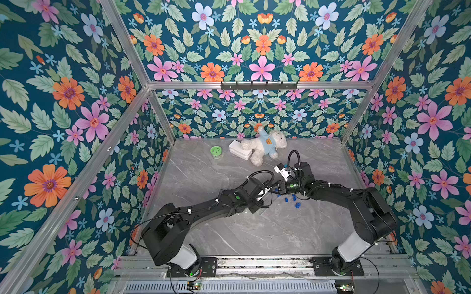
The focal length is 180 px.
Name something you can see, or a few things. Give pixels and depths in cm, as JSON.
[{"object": "white box", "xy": [236, 148], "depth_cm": 111.7}, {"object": "white teddy bear blue hoodie", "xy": [265, 143], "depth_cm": 109.3}, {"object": "green lidded small jar", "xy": [216, 151], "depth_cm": 109.8}, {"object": "aluminium base rail", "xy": [128, 266], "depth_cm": 76.9}]
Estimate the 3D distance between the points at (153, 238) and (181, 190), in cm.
56.0
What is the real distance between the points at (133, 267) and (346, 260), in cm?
85.4
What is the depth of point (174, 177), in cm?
103.9
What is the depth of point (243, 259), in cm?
78.3
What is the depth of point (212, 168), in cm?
108.2
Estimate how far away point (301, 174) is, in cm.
76.3
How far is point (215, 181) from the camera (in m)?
1.03
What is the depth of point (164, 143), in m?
1.19
